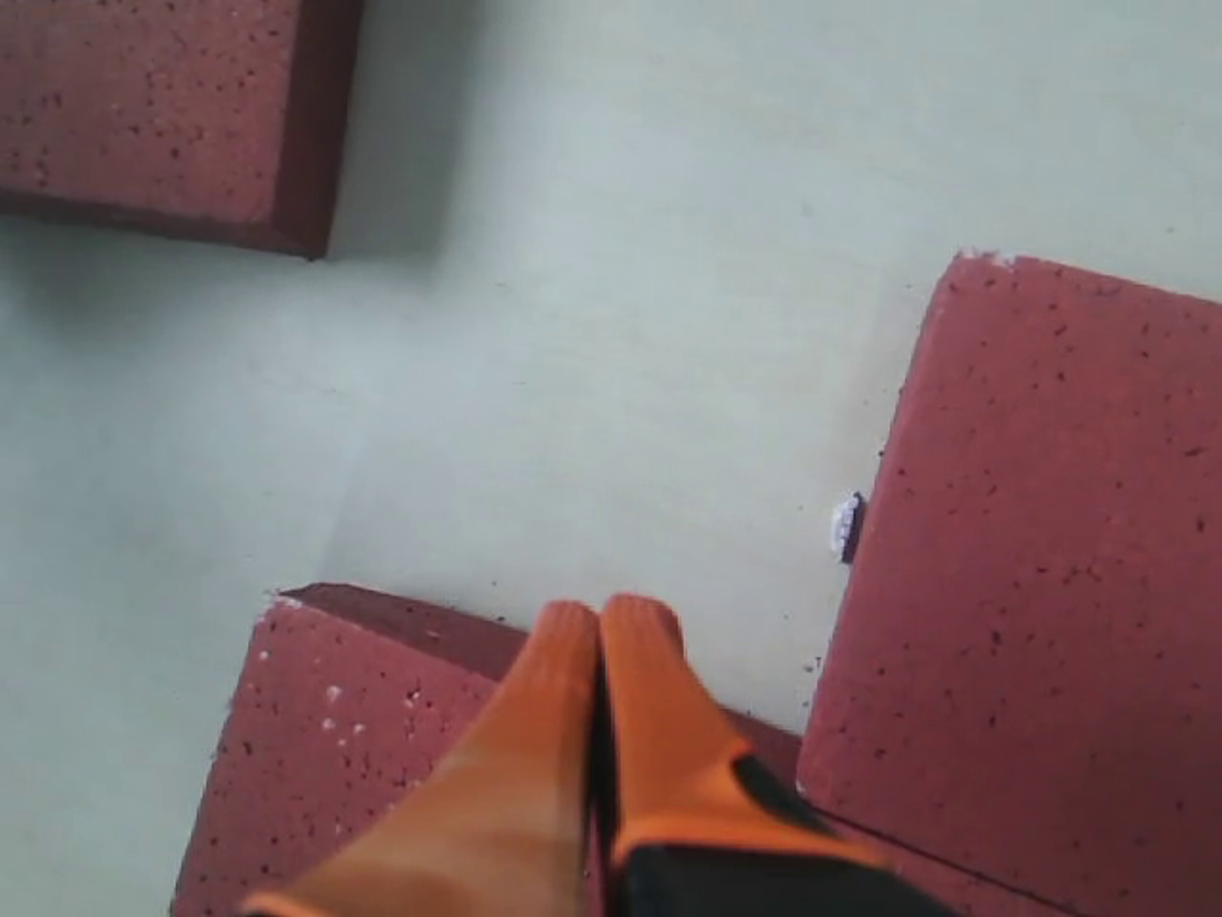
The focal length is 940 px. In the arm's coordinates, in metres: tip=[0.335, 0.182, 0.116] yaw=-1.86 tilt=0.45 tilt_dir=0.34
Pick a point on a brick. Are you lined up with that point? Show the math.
Brick: pixel (1020, 696)
Spot straight below the gripper: (732, 542)
Gap right in the image ≈ 0.063 m
Gap up in the image ≈ -0.021 m
Image right, in the arm's axes = (cos(yaw), sin(yaw)) = (cos(-1.86), sin(-1.86)) = (-0.285, -0.958)
Image up, in the arm's axes = (-sin(yaw), cos(yaw)) = (0.958, -0.285)
Move = gap right * image right + gap up * image up = 0.063 * (-0.285, -0.958) + (-0.021) * (0.958, -0.285) = (-0.038, -0.054) m
New position = tip + move = (0.335, 0.182) + (-0.038, -0.054) = (0.297, 0.128) m
Distance to move = sqrt((-0.038)^2 + (-0.054)^2) = 0.066 m
Lined up (within 0.02 m)? 0.066 >= 0.02, so no
